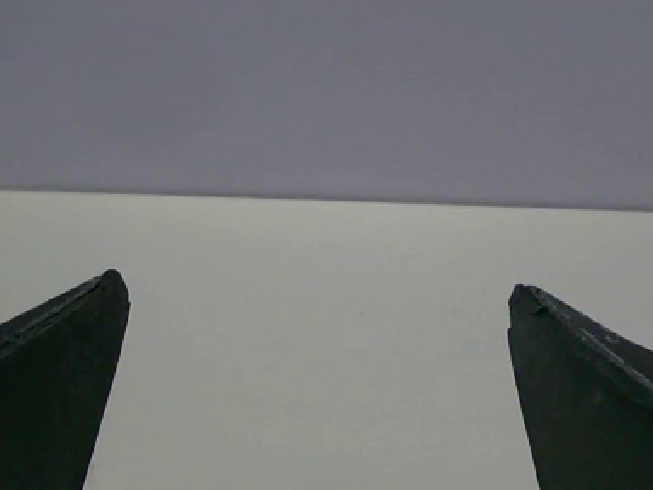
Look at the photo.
### How far does the camera sit from point (152, 85)?
0.528 m from the camera.

### Which is the more faraway one, point (563, 279) or point (157, 51)?
Point (563, 279) is more distant.

### How far into the scene is point (24, 176), counting from the camera?
0.562 m.

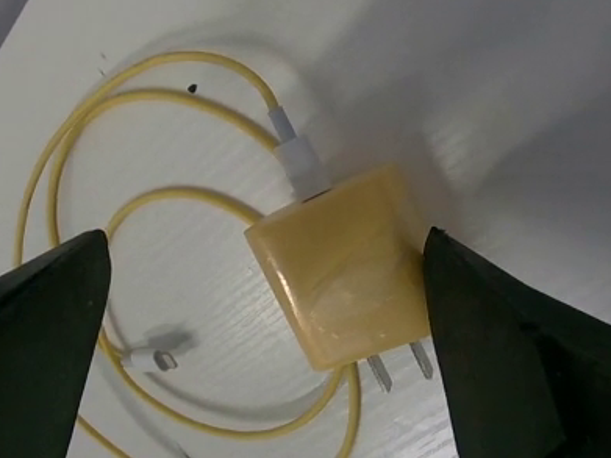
### How far does the camera sit from point (24, 185)?
0.230 m from the camera.

### Which is the more faraway one, point (475, 197) or point (5, 450)?
Point (475, 197) is more distant.

### How far into the scene is point (368, 429), counting from the camera?
0.202 m.

